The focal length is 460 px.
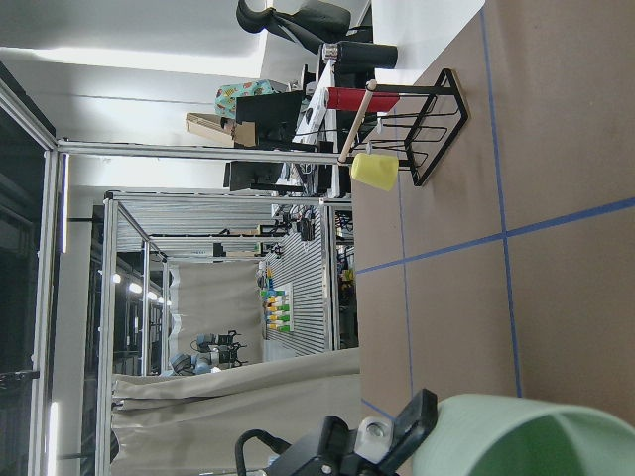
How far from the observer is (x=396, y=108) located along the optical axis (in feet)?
3.83

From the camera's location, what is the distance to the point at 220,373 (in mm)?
1940

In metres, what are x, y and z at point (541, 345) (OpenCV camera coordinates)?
(0.319, 0.156, 0.653)

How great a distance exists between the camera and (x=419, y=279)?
1.04 metres

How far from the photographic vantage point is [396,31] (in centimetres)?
142.9

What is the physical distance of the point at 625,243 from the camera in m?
0.52

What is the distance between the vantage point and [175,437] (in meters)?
1.86

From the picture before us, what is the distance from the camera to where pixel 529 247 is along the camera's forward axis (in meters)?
0.68

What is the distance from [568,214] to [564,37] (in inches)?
9.27

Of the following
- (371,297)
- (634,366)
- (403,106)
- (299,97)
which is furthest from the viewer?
(299,97)

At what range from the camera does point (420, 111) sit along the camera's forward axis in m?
0.99

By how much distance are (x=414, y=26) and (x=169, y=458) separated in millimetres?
1813

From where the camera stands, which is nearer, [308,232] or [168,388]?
[168,388]

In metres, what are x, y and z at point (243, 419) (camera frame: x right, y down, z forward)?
(-0.311, 0.769, 1.914)

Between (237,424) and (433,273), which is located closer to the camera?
(433,273)

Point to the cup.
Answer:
(536,436)

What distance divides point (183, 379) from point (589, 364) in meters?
1.68

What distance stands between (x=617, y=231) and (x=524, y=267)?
6.81 inches
